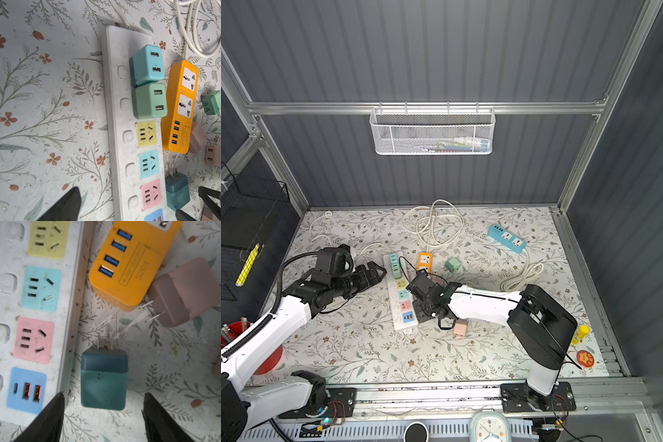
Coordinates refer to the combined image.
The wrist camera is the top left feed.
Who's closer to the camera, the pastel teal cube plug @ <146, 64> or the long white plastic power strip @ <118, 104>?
the pastel teal cube plug
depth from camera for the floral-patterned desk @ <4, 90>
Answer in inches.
7.8 in
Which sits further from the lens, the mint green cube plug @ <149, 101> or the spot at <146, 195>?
the spot at <146, 195>
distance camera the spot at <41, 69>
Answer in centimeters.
21.0 cm
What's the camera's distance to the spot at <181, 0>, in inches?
11.8 in
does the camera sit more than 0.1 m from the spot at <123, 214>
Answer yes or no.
yes
